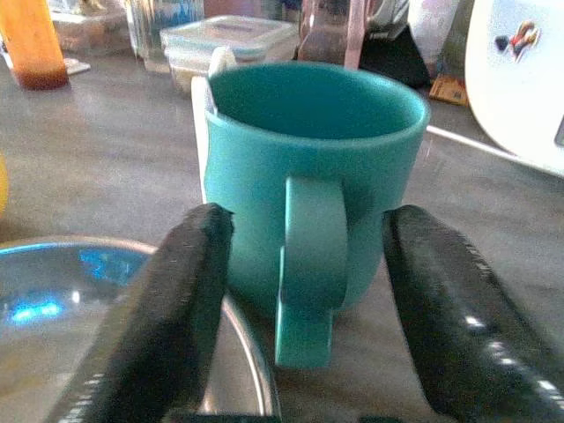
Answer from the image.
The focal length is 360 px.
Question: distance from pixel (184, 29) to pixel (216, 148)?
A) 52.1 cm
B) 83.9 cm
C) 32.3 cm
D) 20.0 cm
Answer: C

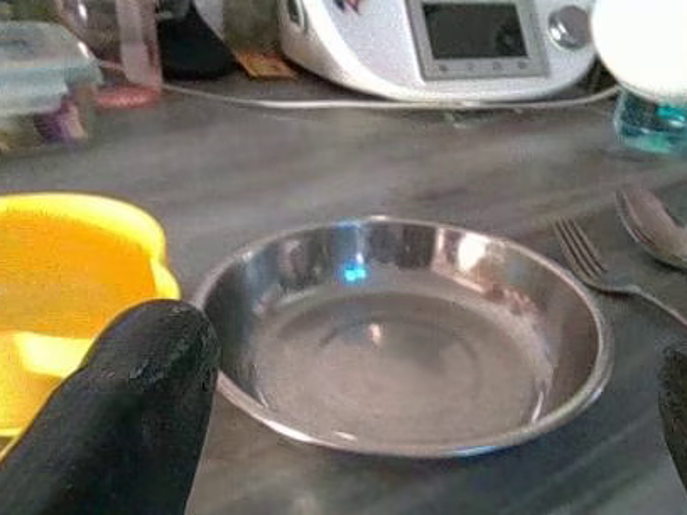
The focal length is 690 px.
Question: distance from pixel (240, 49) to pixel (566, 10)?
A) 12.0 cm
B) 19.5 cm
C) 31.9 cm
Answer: C

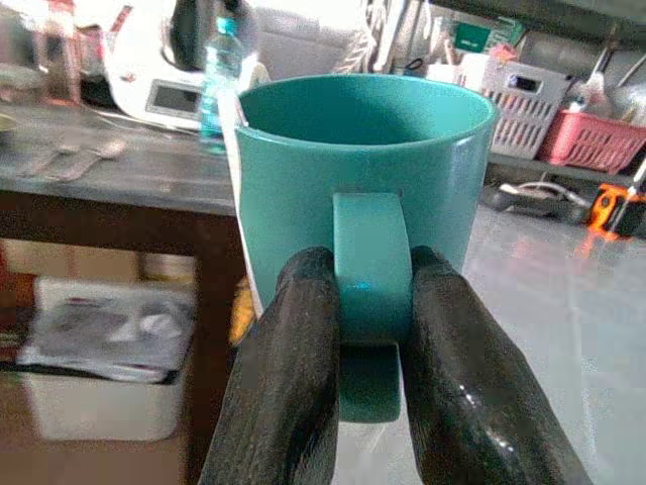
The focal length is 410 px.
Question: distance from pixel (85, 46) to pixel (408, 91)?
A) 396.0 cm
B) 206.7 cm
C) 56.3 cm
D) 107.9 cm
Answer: D

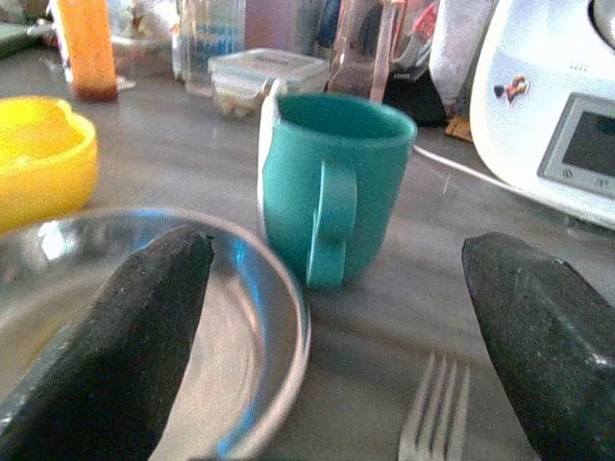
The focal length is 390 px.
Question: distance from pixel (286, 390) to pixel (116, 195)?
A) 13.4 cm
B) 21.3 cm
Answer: B

